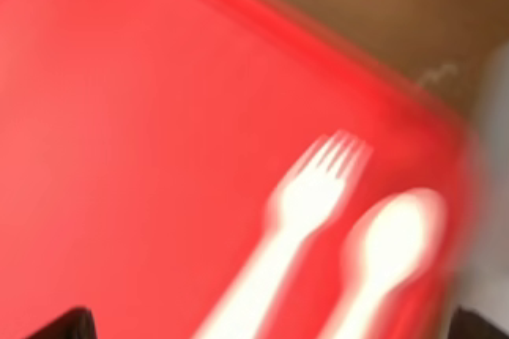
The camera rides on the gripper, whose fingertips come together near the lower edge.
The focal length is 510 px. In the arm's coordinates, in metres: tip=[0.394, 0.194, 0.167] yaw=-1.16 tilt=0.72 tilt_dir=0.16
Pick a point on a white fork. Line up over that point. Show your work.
White fork: pixel (281, 256)
Going straight down, the gripper lands at: (199, 301)
Error right in the picture ~ 0.042 m
Error up in the picture ~ 0.023 m
Picture right, in the arm's axes = (cos(yaw), sin(yaw)) = (cos(-1.16), sin(-1.16)) = (0.399, -0.917)
Picture up, in the arm's axes = (-sin(yaw), cos(yaw)) = (0.917, 0.399)
Move = error right * picture right + error up * picture up = 0.042 * (0.399, -0.917) + 0.023 * (0.917, 0.399) = (0.038, -0.029) m
Goal = tip + move = (0.394, 0.194) + (0.038, -0.029) = (0.432, 0.165) m
Distance to move = sqrt(0.038**2 + (-0.029)**2) = 0.048 m
Lined up before moving (within 0.02 m)? 0.048 >= 0.02, so no
